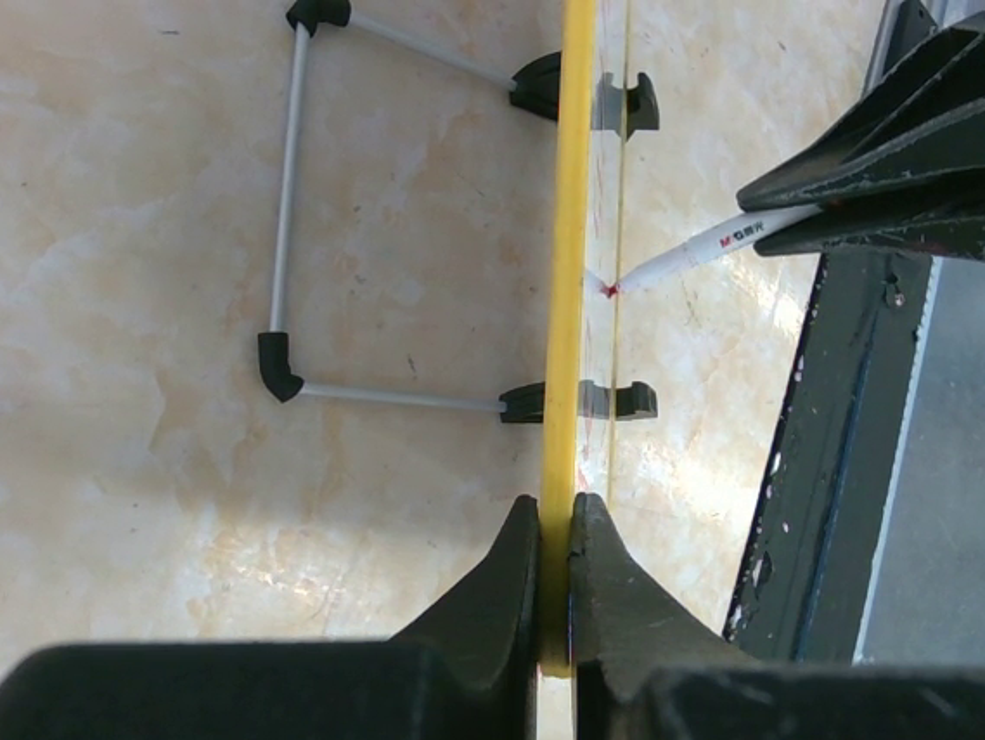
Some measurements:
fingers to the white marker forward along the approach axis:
12.4 centimeters
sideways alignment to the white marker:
6.1 centimeters right
